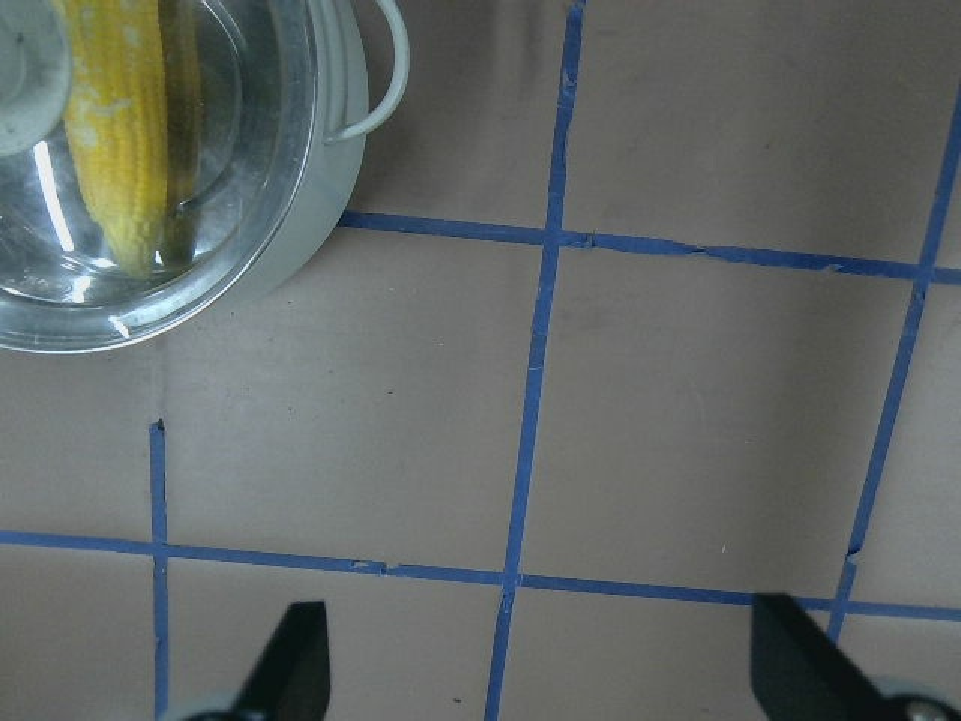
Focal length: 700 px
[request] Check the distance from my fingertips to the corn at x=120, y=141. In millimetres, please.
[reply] About 299 millimetres
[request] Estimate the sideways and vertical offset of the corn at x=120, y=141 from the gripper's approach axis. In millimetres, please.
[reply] Left by 185 millimetres, up by 142 millimetres
